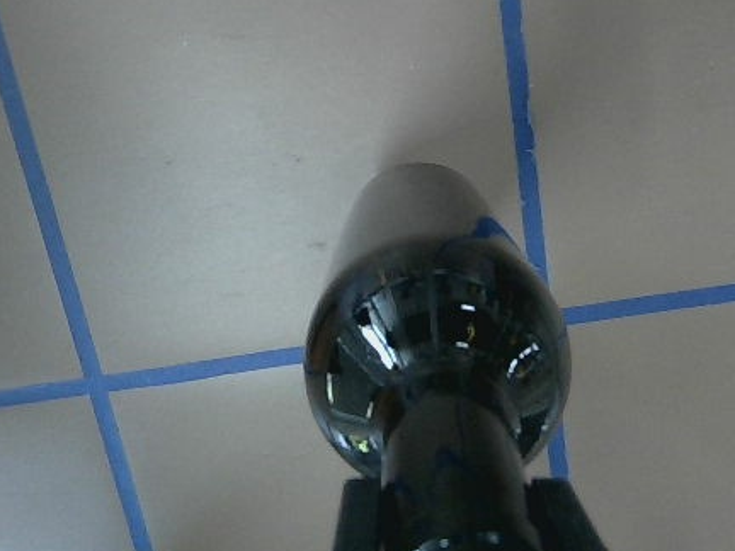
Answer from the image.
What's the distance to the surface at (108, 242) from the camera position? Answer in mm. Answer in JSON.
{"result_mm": 404}
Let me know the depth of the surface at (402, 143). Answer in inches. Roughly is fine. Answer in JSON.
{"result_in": 15}
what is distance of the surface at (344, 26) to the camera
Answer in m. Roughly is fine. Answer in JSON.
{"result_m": 0.36}
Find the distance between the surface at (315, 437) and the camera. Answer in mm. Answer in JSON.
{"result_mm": 439}
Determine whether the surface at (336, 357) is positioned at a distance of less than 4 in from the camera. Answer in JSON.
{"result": false}
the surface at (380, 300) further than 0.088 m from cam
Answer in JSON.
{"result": true}
